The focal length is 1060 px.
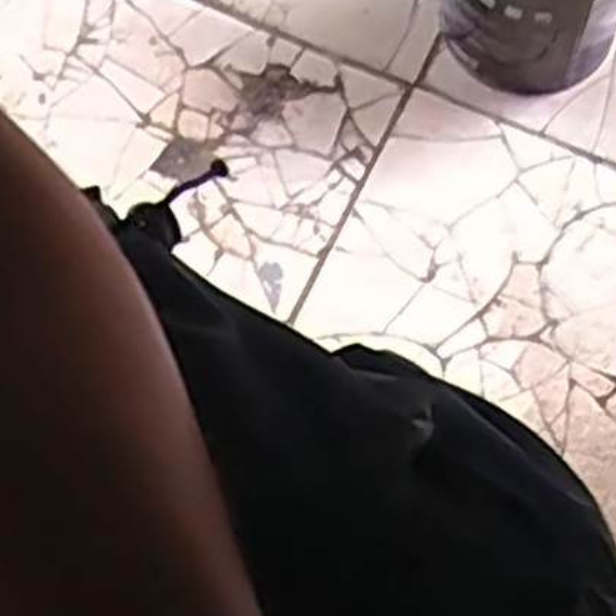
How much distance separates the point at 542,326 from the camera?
80.7 cm

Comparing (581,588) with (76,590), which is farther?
(581,588)

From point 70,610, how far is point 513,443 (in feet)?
0.539

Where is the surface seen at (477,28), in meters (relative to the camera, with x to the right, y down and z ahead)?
(0.128, -0.212, 0.794)

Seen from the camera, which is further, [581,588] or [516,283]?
[516,283]

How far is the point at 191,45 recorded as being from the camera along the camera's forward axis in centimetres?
87.3

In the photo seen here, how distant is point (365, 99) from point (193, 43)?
0.487 feet

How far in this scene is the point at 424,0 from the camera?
84.9 cm

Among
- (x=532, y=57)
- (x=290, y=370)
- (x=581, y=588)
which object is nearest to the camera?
(x=581, y=588)

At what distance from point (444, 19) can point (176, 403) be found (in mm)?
629

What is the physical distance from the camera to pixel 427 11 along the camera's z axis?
0.846 meters

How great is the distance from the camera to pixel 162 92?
87.3cm

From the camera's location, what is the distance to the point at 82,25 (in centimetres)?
89.1

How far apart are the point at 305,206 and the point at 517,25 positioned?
214 millimetres

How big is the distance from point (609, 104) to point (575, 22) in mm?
82

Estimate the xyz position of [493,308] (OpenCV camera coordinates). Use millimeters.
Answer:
(143, 1, 810)

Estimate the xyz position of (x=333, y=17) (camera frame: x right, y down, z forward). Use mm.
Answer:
(22, -241, 878)

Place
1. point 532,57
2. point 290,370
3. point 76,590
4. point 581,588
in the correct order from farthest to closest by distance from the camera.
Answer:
point 532,57
point 290,370
point 581,588
point 76,590

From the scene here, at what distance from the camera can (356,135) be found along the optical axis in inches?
33.21

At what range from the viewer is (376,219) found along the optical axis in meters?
0.830

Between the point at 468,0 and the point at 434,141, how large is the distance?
11.4cm

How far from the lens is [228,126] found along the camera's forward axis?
861mm
